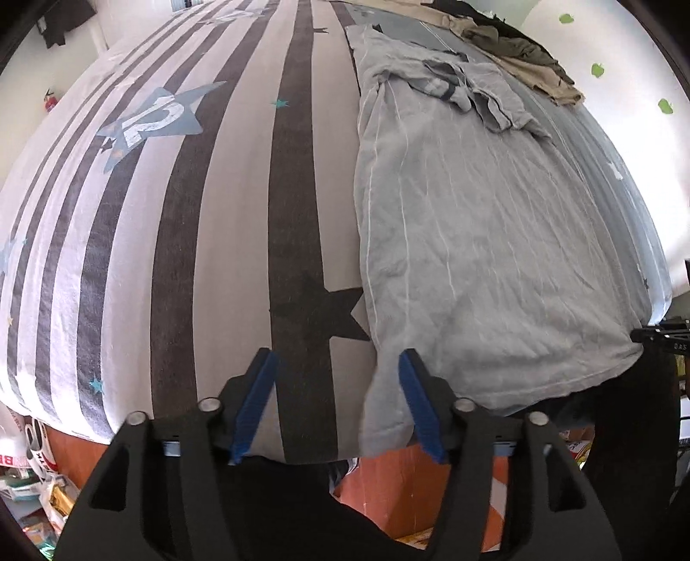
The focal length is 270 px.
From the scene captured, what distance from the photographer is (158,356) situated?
168mm

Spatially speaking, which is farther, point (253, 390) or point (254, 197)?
point (254, 197)

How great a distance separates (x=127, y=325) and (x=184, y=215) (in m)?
0.110

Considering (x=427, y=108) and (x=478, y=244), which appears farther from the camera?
(x=427, y=108)

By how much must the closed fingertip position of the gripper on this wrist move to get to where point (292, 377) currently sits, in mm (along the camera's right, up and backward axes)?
(-32, -32, -48)

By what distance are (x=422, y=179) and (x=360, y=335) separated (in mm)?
155

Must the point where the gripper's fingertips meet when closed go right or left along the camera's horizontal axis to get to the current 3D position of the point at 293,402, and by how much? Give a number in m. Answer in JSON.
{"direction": "left", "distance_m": 0.032}

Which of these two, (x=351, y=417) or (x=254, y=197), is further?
(x=254, y=197)

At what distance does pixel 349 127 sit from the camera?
254 mm

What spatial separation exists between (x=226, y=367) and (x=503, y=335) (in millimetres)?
220

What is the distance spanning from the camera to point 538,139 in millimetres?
301

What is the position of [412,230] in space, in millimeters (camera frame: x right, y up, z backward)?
(60, 43, -209)

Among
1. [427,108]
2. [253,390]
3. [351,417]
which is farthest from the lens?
[427,108]

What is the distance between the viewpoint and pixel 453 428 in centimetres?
7.0

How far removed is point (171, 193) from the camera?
0.687 feet

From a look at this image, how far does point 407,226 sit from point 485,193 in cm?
11.9

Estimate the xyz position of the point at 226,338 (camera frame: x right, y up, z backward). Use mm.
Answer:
(-82, -40, -179)

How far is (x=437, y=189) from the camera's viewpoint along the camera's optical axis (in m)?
0.230

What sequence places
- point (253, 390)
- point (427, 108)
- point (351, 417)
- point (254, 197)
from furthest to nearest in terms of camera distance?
point (427, 108) > point (254, 197) > point (351, 417) > point (253, 390)

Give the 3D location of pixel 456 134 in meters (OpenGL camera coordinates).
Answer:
(0.147, 0.186, -0.272)

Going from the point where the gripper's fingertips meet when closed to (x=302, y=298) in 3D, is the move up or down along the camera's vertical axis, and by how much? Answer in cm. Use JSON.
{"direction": "up", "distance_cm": 2.4}

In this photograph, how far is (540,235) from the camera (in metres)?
0.238

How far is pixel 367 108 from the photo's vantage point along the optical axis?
9.85 inches

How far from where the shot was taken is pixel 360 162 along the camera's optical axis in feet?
0.748

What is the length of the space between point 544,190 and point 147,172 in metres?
0.492

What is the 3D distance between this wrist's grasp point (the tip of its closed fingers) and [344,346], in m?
0.060

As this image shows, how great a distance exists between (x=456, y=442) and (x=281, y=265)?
169 mm
